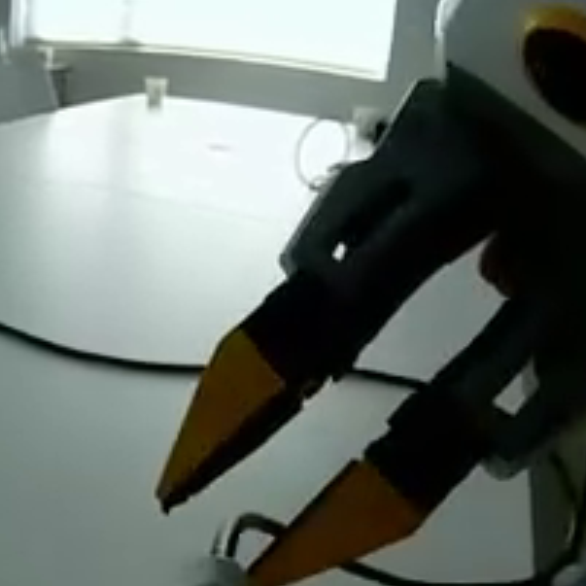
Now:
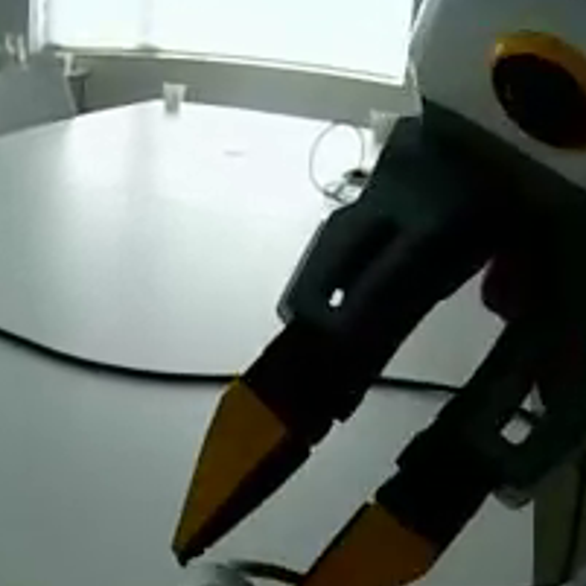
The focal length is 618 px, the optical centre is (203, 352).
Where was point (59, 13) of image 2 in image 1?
[41, 6]
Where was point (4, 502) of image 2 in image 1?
out of view
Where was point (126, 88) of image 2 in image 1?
[108, 83]
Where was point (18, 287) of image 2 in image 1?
[5, 279]
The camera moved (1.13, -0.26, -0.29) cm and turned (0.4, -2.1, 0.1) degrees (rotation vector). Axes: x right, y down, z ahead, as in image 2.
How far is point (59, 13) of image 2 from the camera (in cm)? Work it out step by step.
Match in image 1: (41, 6)
Lens distortion: too large to triangulate
Depth by eye ≈ 262.3 cm
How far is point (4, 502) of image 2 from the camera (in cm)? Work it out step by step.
Match in image 1: out of view, so can't triangulate
Depth by eye ≈ 36.9 cm
